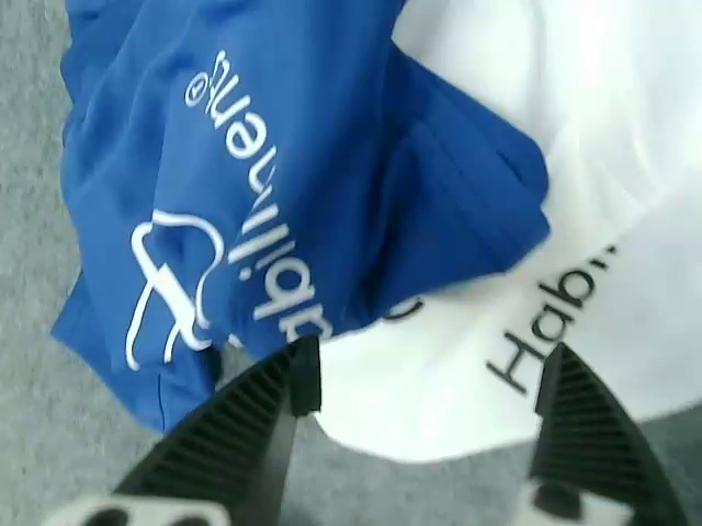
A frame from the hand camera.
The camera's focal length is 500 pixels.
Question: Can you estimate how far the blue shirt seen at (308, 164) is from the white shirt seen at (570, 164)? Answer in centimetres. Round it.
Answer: 9 centimetres

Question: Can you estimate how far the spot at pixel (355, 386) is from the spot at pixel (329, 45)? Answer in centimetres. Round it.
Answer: 13 centimetres

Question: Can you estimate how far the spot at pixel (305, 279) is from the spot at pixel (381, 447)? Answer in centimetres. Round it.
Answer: 8 centimetres

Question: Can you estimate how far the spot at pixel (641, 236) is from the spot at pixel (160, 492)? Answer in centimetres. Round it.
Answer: 16 centimetres

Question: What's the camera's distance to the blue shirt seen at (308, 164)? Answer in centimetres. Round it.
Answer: 16 centimetres

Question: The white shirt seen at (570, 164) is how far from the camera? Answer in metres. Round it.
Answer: 0.16 metres

